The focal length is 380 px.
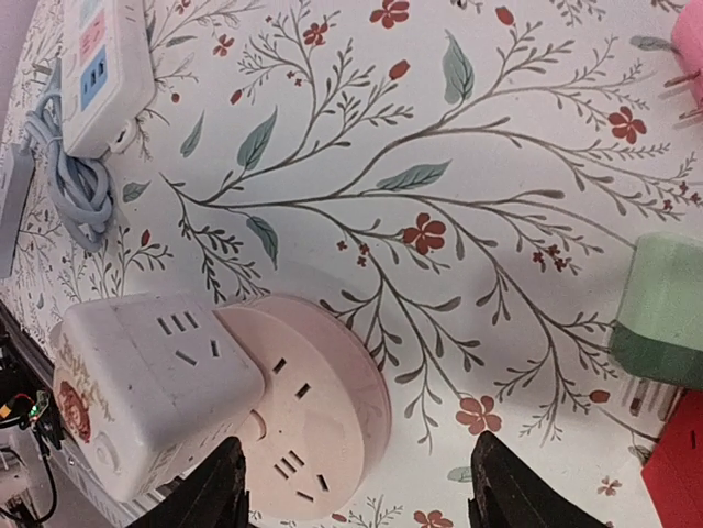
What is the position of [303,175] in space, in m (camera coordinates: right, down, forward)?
(-0.021, -0.037, 0.155)

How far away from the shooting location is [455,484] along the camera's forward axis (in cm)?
13.7

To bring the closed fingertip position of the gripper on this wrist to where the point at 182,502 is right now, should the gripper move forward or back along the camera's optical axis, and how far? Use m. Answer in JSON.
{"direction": "back", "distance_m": 0.033}

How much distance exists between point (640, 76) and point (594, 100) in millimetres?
24

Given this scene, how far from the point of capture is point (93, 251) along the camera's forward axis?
0.20m

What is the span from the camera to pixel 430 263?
0.14 metres

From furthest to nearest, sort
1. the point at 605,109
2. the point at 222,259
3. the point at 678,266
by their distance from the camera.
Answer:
the point at 222,259, the point at 605,109, the point at 678,266

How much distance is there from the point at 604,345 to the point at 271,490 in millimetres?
146

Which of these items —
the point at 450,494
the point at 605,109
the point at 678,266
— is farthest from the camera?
the point at 450,494

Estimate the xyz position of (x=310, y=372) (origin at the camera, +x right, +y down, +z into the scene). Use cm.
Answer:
(-1.5, 3.8, 12.7)

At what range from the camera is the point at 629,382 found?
0.11 m

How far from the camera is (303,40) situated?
152 millimetres

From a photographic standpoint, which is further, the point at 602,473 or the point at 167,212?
the point at 167,212

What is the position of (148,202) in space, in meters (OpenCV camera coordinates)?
(-0.121, -0.035, 0.198)

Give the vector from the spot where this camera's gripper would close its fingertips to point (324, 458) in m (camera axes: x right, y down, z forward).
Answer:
(-0.012, 0.021, 0.034)

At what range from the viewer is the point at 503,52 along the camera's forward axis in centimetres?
11.9

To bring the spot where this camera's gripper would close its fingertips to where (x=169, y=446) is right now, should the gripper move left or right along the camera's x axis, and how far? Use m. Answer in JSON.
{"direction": "left", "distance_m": 0.053}

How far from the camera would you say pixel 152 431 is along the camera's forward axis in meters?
0.08

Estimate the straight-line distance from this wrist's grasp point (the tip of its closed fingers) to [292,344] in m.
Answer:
0.05

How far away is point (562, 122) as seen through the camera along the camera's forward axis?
0.11 m

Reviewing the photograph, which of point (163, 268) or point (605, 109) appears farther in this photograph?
point (163, 268)

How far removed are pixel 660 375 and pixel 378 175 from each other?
0.12 m

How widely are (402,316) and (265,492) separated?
0.10 meters

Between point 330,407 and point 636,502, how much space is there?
14.0 centimetres

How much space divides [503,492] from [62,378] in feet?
0.46

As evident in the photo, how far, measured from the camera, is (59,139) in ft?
0.68

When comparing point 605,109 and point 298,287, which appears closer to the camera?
point 605,109
